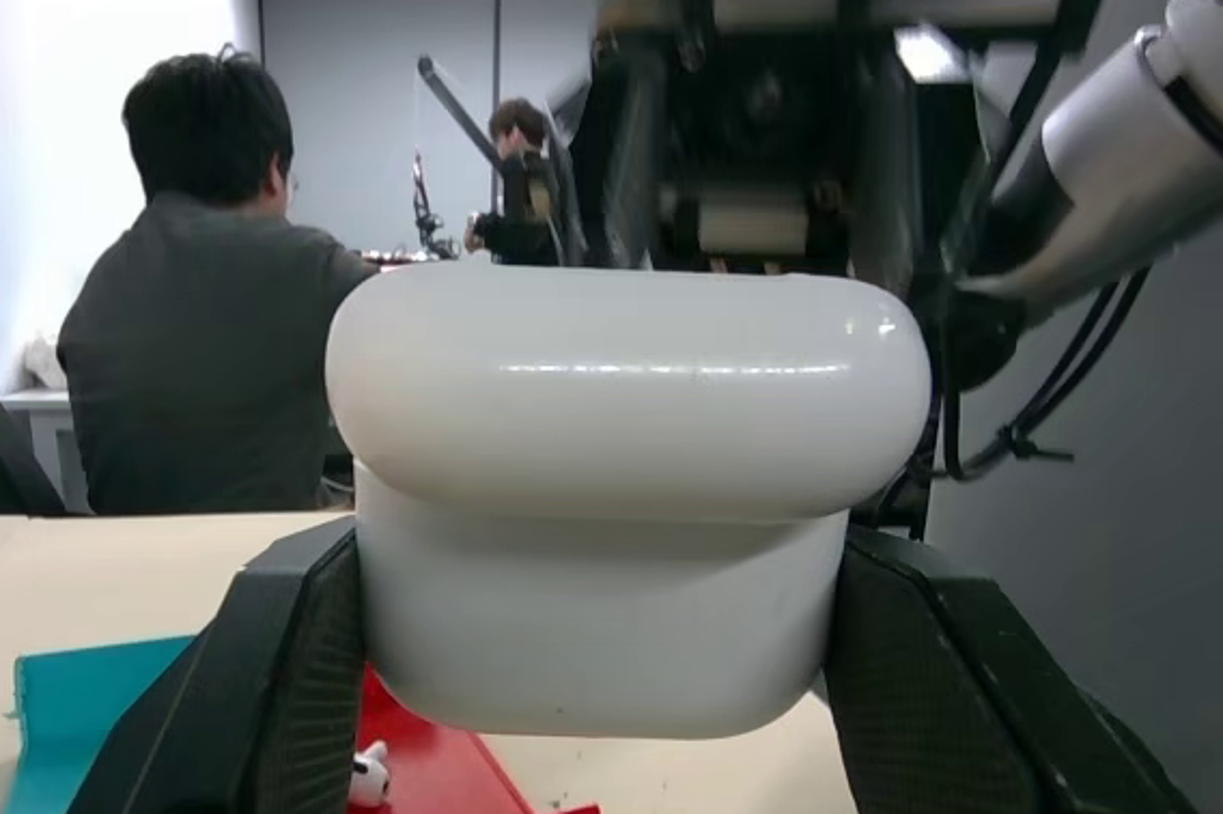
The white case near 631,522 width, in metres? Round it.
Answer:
0.05 metres
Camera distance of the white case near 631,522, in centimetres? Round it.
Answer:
8 centimetres
